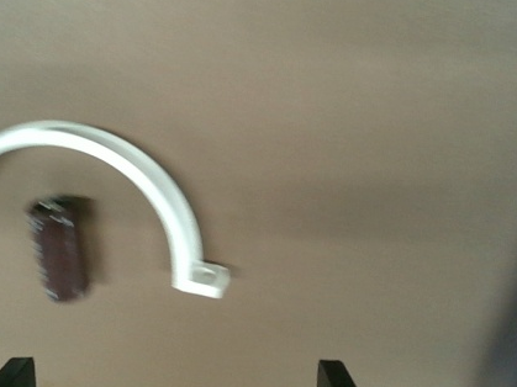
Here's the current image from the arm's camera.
If the white clamp slid into the brown capacitor, which way would the brown capacitor get knocked from the camera's view, right or left?
left
Nudge the white clamp a little rightward in the picture: are the brown capacitor and the white clamp then closer together or further apart?
further apart
